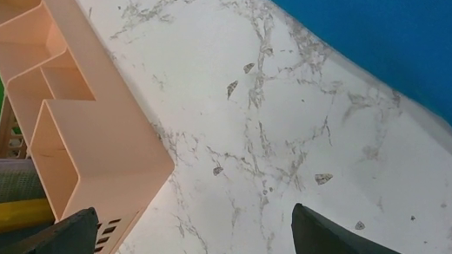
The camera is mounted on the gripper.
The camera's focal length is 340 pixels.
Horizontally, is the peach divided tray located at (96,151) to the left or right of the gripper in the frame?
Answer: left
Quick one: is the blue cloth located at (395,18) farther from the lens than the peach divided tray located at (96,151), or closer?
Answer: closer
Which side of the image would the blue cloth located at (395,18) move toward on its way to the peach divided tray located at (96,151), the left or the right?
Answer: left
Which way in the image, up or down, should the robot move the blue cloth located at (395,18) to put it at the peach divided tray located at (96,151)?
Answer: down
